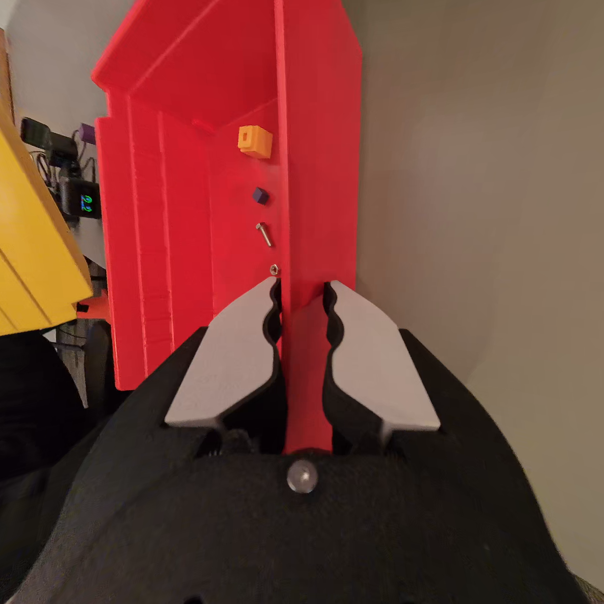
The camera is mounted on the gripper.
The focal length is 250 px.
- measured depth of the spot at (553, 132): 4.9 inches
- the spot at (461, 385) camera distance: 2.8 inches
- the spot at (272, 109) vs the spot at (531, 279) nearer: The spot at (531, 279)
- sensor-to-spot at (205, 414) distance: 2.5 inches
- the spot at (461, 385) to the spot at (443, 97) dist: 6.7 inches
